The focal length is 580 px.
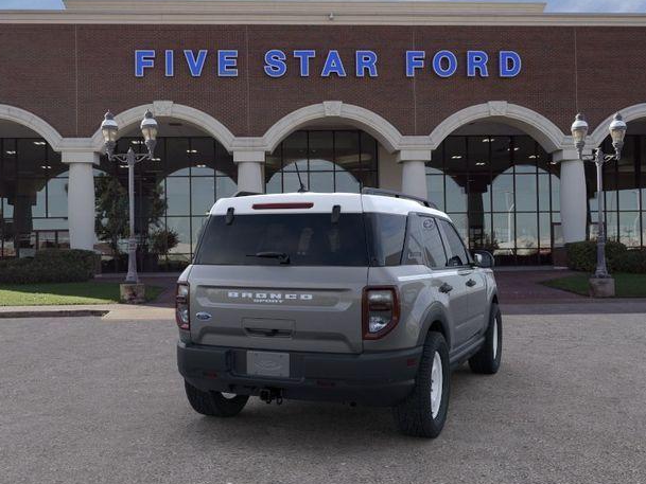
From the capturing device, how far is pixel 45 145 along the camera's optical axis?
29001 mm

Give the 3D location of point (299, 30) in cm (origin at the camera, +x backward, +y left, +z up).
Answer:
(-2405, 96, 872)

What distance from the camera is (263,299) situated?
4.54m

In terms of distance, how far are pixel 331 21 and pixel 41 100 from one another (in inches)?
475

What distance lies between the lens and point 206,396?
5.22m

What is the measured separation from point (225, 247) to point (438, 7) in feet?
95.9

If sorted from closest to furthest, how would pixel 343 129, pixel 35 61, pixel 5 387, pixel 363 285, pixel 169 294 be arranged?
pixel 363 285 < pixel 5 387 < pixel 169 294 < pixel 35 61 < pixel 343 129

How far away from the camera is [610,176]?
104 ft

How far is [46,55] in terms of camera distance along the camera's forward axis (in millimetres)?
23276

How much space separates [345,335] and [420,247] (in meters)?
1.24

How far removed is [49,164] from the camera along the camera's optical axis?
1157 inches

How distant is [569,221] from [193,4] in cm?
2111

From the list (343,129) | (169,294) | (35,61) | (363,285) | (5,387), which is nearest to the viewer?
(363,285)

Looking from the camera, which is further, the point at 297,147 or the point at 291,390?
the point at 297,147

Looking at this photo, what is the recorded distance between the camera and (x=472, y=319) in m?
6.19

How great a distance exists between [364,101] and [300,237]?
20223 mm

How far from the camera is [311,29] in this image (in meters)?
24.1

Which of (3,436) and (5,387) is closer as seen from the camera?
(3,436)

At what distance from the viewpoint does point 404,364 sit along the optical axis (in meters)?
4.36

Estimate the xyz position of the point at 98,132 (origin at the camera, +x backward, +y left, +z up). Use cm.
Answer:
(-2319, 892, 433)

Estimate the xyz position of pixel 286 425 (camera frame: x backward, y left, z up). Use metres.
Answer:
(-5.22, 0.32, -1.64)

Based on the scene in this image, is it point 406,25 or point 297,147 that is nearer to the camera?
point 406,25

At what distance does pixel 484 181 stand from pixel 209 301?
1069 inches
